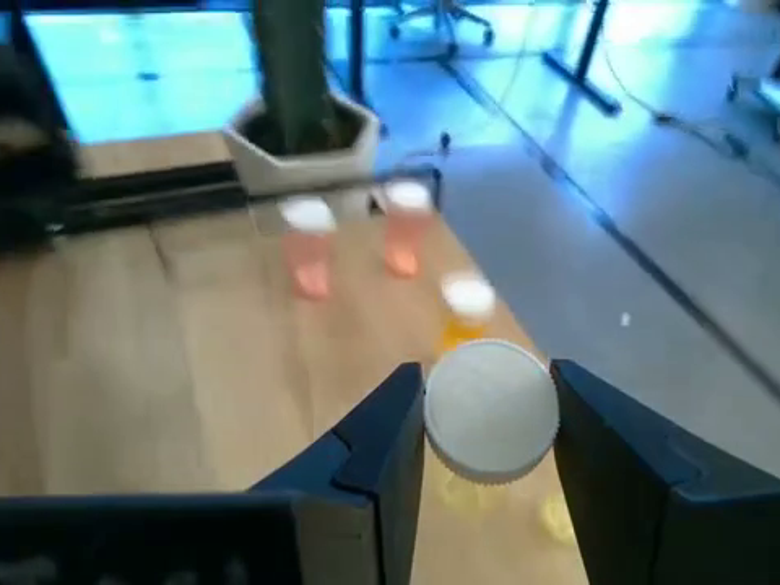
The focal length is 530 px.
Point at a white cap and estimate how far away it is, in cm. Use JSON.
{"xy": [489, 403], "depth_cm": 9.7}
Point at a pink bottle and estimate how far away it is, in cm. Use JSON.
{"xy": [410, 210], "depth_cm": 32.3}
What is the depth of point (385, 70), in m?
2.885
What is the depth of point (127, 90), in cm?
249.8
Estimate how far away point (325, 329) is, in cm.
32.0
